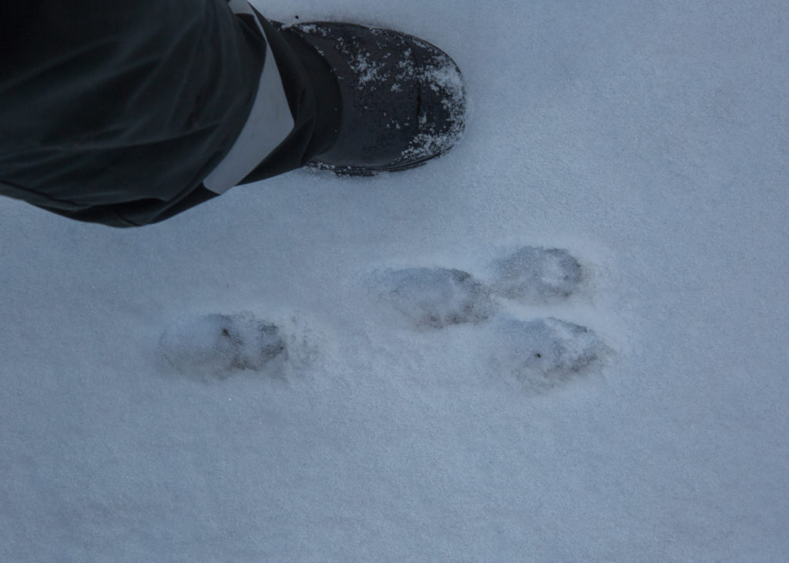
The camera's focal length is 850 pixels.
Determine whether the set of four paw prints is located at a distance greater than 0.3 m from the camera. -> Yes
Please compute the straight-line distance between the set of four paw prints at pixel (431, 312) and the black winter boot at pixel (380, 97). Tell me briefly. -> Straight line: 0.17 m.
What's the distance to the black winter boot from the camera position? Tell me briefly. -> 0.62 m, roughly.
Could you tell me how far apart the surface at (564, 443) and the surface at (357, 216) really are? Answer in a sentence. -> They're about 0.24 m apart.
i need the depth for the surface at (690, 433)
Answer in a sentence. -> It's roughly 0.65 m from the lens.
Let me know the depth of the surface at (357, 216). Tell me briefly. -> About 0.67 m.
